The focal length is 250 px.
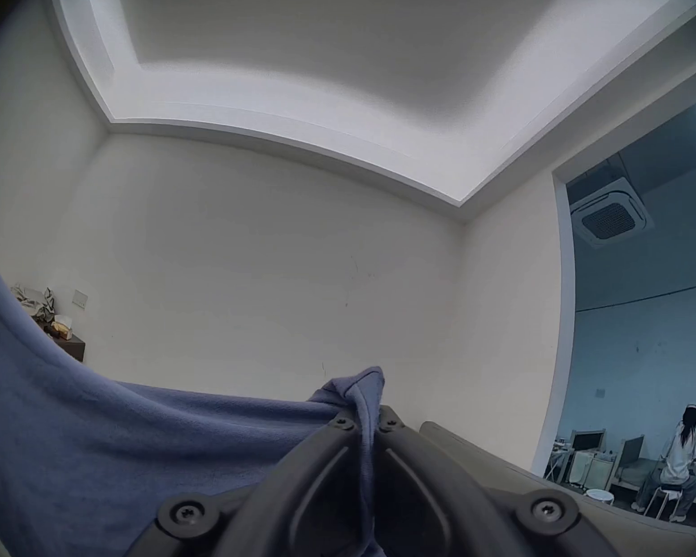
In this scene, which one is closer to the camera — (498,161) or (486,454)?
(486,454)

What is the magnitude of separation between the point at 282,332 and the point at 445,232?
1.26 metres

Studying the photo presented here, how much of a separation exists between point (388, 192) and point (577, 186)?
2246 mm

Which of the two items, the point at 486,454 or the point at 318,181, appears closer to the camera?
the point at 486,454

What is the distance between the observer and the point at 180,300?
1291 mm

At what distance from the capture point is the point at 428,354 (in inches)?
57.44

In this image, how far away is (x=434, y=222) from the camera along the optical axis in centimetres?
170.4

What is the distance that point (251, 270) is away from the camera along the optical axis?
1.41m

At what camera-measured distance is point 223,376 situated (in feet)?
4.05

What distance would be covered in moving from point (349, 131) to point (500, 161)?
1.05 m

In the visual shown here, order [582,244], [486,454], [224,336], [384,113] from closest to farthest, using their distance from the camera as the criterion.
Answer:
1. [486,454]
2. [224,336]
3. [384,113]
4. [582,244]

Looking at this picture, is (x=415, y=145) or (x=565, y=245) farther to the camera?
(x=415, y=145)

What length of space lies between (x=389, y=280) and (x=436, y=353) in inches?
21.46

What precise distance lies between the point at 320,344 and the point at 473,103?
1.66 m

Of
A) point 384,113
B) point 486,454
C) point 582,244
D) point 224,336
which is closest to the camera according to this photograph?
point 486,454

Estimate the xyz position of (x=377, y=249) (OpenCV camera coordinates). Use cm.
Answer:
(18.3, -18.3, 157.1)

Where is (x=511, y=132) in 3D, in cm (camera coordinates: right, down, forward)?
(98.0, -93.3, 121.0)

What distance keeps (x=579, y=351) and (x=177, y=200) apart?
6.08m

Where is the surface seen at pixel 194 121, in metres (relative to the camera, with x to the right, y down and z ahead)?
(-1.119, -1.151, 1.428)

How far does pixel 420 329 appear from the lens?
1.49 m

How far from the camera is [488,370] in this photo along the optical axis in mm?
1035

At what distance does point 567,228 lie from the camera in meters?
0.85

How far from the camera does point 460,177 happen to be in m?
1.72
